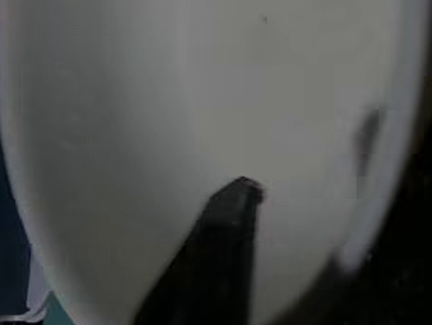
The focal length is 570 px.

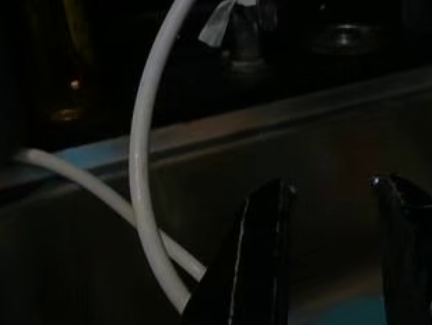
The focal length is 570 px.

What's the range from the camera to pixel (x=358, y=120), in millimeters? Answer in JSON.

{"value_mm": 489}

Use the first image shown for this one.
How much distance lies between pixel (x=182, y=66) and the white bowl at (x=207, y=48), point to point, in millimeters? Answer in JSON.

{"value_mm": 10}

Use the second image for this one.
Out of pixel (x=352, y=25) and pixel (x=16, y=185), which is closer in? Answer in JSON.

{"value": "pixel (x=16, y=185)"}

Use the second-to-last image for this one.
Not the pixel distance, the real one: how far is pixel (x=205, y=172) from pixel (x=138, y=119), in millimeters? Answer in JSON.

{"value_mm": 28}

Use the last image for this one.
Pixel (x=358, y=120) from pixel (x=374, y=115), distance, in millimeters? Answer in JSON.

{"value_mm": 16}

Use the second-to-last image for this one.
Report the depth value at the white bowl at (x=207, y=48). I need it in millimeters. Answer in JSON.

{"value_mm": 159}

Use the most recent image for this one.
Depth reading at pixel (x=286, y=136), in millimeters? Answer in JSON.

{"value_mm": 477}

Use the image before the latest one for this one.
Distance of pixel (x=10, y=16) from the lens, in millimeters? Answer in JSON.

{"value_mm": 165}

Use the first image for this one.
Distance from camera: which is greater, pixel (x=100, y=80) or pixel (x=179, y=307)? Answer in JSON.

{"value": "pixel (x=100, y=80)"}

